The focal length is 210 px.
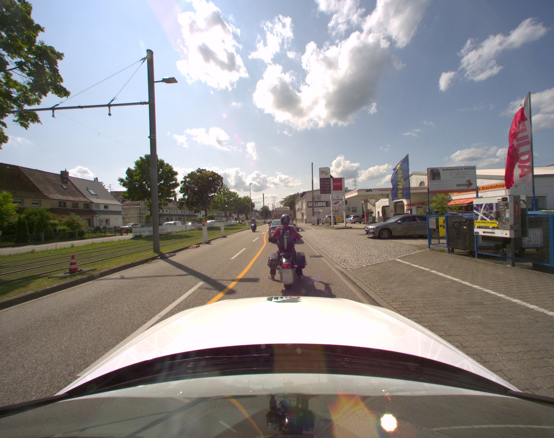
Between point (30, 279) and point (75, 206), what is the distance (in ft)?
127

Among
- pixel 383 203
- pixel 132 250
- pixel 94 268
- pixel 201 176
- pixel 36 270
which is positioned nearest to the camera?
pixel 94 268

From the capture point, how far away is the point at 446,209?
1583 centimetres

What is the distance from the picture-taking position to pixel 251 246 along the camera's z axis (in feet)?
37.5

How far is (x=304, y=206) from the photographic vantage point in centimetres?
5497

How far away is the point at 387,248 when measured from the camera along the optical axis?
864 centimetres

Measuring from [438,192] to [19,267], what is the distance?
668 inches

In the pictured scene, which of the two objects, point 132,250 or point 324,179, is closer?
point 132,250

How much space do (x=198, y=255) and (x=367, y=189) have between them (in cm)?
2499

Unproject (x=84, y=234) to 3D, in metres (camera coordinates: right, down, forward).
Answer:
(-23.25, 1.93, 24.59)

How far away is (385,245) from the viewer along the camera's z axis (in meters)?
9.62

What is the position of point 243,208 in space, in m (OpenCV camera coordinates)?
(-13.17, -3.17, 73.84)

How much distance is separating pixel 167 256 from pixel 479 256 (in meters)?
12.0

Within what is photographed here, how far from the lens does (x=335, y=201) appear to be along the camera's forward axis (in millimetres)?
25626

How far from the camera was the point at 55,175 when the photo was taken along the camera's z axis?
114 ft

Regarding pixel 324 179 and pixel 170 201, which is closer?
pixel 324 179

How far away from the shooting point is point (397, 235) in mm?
12005

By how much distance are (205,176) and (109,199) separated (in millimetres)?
20121

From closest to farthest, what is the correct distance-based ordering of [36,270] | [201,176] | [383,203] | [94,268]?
[94,268]
[36,270]
[201,176]
[383,203]

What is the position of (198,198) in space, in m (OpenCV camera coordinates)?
(-15.26, -3.57, 38.15)

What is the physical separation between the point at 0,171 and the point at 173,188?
22.9m

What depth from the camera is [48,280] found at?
559 centimetres
